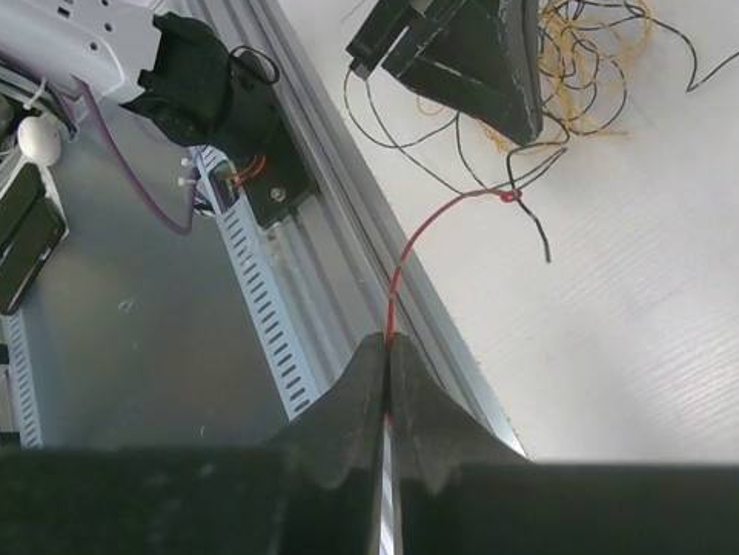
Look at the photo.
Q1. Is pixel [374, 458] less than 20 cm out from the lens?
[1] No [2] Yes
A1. 2

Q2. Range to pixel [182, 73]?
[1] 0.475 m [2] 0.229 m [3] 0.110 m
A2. 1

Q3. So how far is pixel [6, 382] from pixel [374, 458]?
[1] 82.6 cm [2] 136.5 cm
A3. 1

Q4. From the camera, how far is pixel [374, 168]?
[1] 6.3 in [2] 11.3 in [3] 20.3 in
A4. 3

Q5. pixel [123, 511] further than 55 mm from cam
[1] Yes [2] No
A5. 2

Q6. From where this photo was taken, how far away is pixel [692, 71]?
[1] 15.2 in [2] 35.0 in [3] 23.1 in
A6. 1

